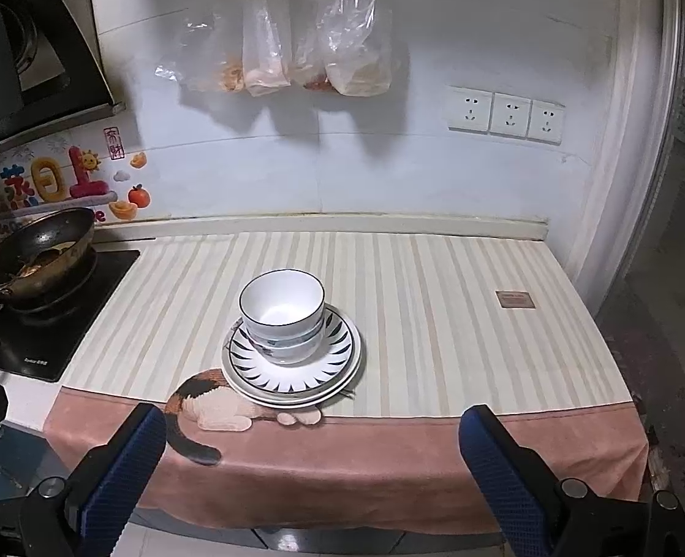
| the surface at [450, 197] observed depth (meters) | 0.836 |
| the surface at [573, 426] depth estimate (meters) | 0.472 |
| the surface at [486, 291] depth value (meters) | 0.717 |
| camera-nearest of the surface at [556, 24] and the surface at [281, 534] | surface at [556, 24] |
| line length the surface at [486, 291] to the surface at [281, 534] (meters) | 0.771 |
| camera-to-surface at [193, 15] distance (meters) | 0.508 |
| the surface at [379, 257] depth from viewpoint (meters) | 0.806 |
